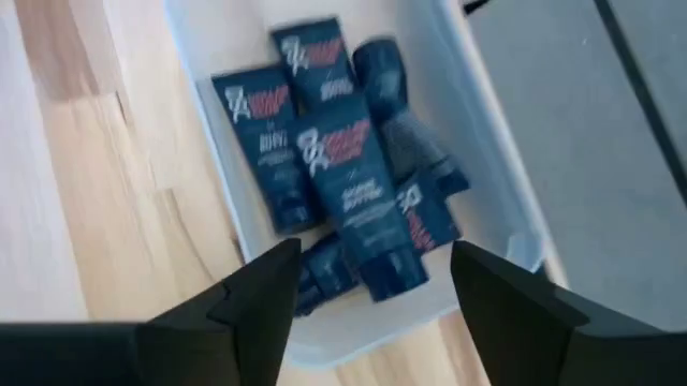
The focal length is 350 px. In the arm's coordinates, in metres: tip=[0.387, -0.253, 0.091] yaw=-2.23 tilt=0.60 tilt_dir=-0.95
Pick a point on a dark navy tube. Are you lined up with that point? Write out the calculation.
Dark navy tube: at (253, 92)
Going straight down, the gripper lands at: (345, 259)
Offset right in the picture ≈ -0.048 m
Offset up in the picture ≈ 0.092 m
Picture right, in the arm's axes = (cos(yaw), sin(yaw)) = (cos(-2.23), sin(-2.23)) = (-0.612, -0.790)
Picture up, in the arm's axes = (-sin(yaw), cos(yaw)) = (0.790, -0.612)
Move = offset right * picture right + offset up * picture up = -0.048 * (-0.612, -0.790) + 0.092 * (0.790, -0.612) = (0.102, -0.018) m
Goal = tip + move = (0.387, -0.253) + (0.102, -0.018) = (0.489, -0.271) m
Length of the move = sqrt(0.102^2 + (-0.018)^2) = 0.104 m
Lined up (within 0.02 m)? 0.104 >= 0.02, so no
